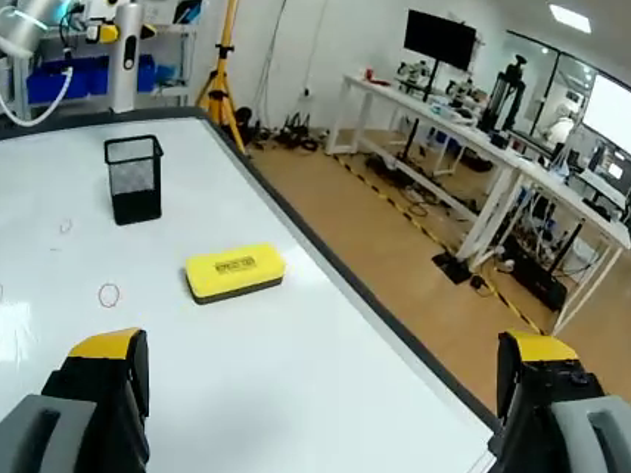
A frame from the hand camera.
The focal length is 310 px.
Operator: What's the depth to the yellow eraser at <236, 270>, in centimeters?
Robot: Depth: 33.0 cm.
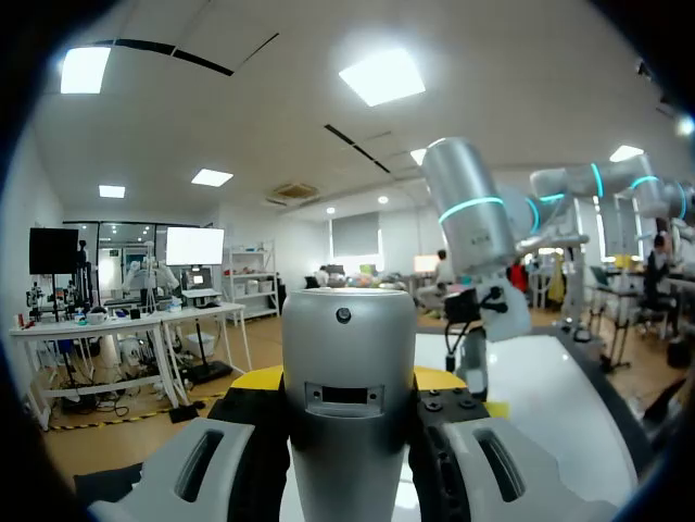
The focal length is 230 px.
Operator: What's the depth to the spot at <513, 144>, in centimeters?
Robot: Depth: 231.0 cm.
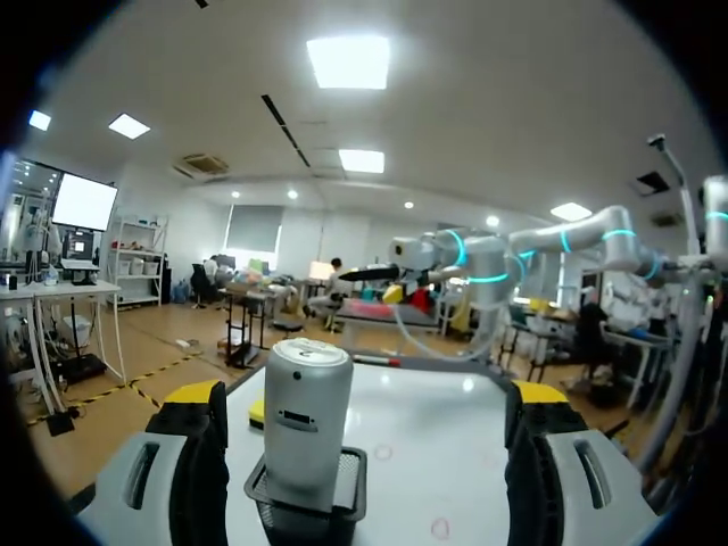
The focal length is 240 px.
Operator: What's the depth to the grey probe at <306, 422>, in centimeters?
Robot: Depth: 10.4 cm.
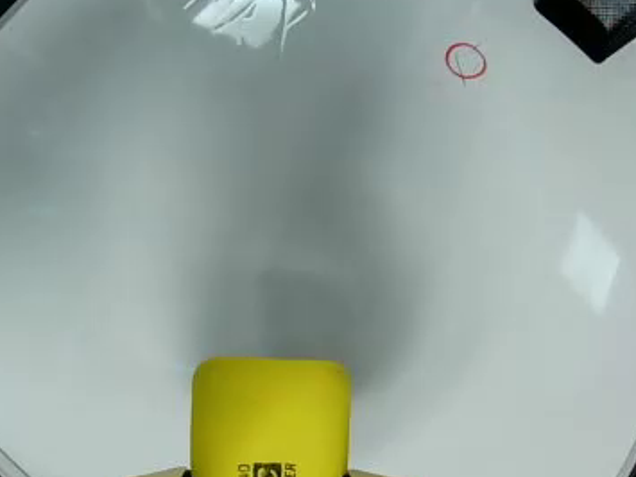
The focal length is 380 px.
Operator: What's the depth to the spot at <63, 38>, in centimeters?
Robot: Depth: 18.3 cm.
